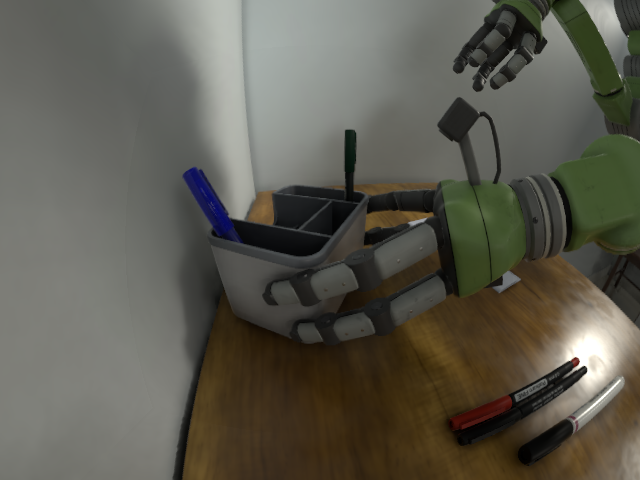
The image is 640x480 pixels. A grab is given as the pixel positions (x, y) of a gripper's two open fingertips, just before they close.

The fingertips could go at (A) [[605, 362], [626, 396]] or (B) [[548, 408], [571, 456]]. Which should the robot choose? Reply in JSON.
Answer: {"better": "B", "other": "slips"}

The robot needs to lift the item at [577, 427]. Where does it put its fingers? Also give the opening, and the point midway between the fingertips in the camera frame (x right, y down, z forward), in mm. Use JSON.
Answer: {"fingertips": [[557, 408], [567, 454]], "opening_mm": 39, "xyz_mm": [165, 130, 71]}

